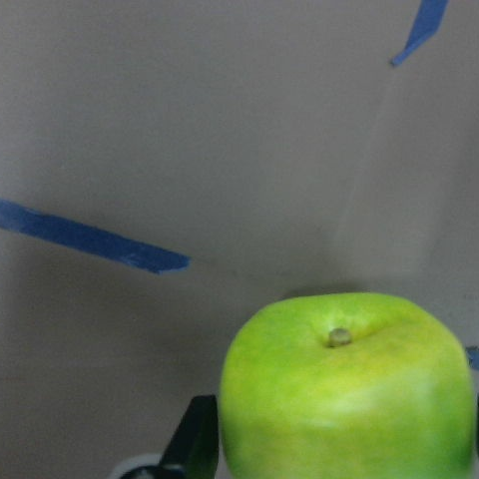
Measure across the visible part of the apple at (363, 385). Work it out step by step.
Actual size ≈ 7.9 cm
Edges: (220, 385), (473, 385)
Apparent size = 473 − 220 = 253 px
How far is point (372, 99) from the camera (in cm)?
17.9
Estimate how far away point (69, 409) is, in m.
0.18
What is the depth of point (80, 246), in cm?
17.3
